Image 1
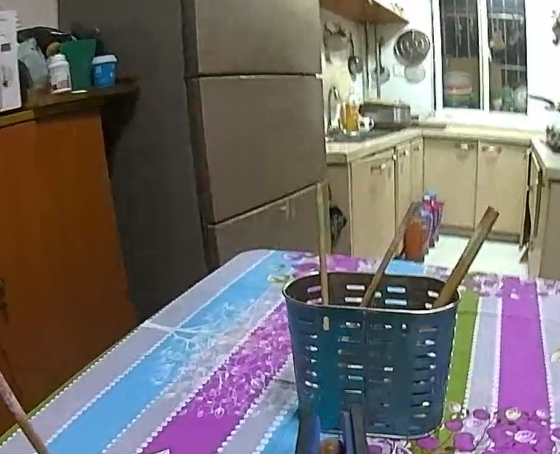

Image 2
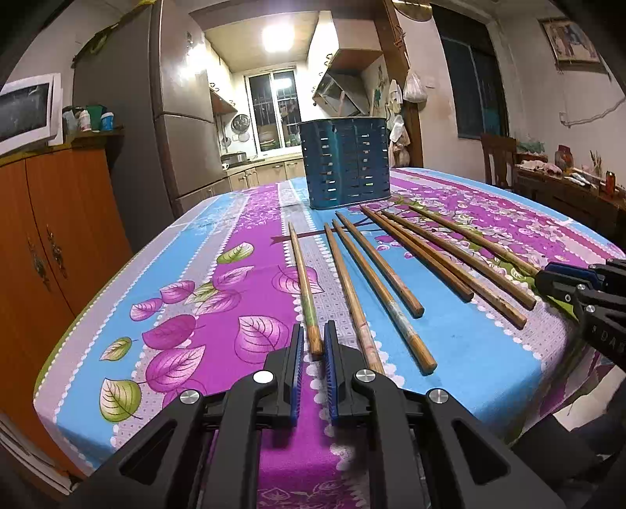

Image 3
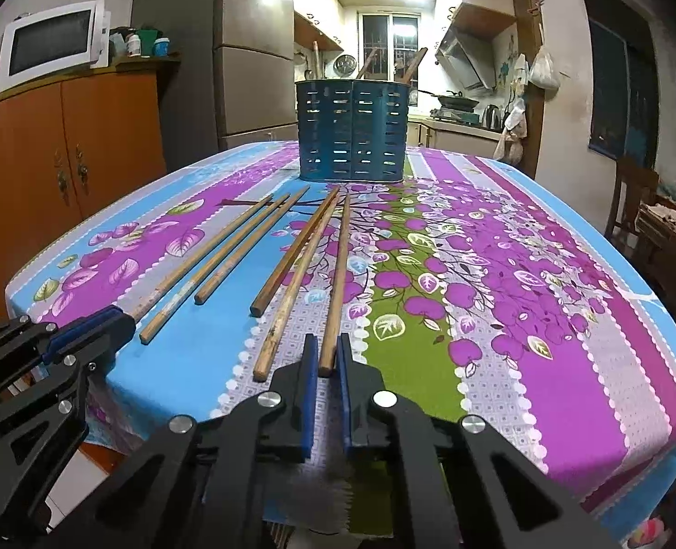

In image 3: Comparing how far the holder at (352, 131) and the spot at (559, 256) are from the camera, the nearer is the spot at (559, 256).
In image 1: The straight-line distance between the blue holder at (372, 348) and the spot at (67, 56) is 38 inches.
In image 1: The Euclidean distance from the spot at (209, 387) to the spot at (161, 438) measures 4 inches.
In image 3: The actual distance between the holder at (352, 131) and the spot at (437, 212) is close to 6 inches.
